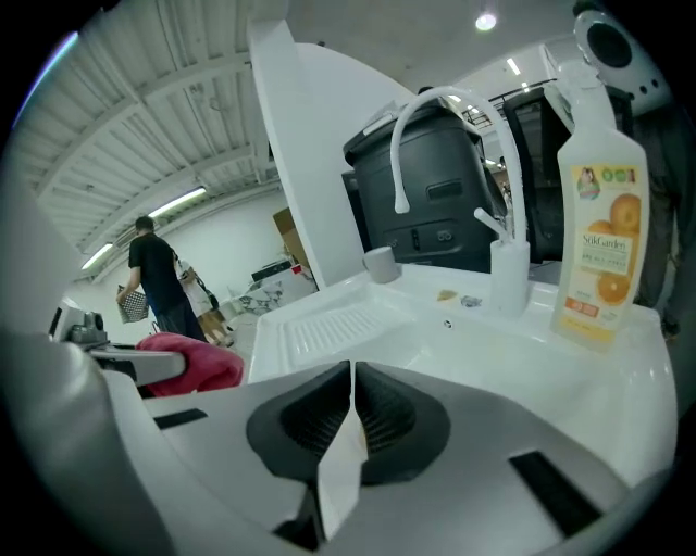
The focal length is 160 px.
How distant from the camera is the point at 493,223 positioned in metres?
0.158

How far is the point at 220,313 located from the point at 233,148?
3.312 m

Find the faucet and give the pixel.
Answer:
[509, 276]

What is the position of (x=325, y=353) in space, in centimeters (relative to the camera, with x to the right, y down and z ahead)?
(-5.3, 14.2, 31.4)

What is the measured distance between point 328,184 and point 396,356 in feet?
2.388

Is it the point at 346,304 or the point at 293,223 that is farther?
the point at 293,223

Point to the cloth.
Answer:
(190, 365)

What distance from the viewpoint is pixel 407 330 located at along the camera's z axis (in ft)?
1.200

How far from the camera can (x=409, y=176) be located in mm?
541

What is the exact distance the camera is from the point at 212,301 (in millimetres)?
2422

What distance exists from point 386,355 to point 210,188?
4538 millimetres

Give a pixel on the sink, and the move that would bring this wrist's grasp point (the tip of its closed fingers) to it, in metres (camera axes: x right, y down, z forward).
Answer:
[336, 321], offset (-0.034, 0.050, 0.318)

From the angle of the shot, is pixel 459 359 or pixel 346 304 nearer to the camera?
pixel 459 359

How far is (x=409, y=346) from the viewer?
0.360 metres

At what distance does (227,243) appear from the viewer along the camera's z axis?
3.369 meters

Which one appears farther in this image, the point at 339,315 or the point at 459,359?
the point at 339,315

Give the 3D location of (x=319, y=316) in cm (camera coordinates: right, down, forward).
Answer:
(-9.4, 9.7, 46.2)

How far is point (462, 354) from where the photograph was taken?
0.863 ft

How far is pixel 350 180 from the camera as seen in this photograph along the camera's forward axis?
30.54 inches

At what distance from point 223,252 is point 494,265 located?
15.162 ft
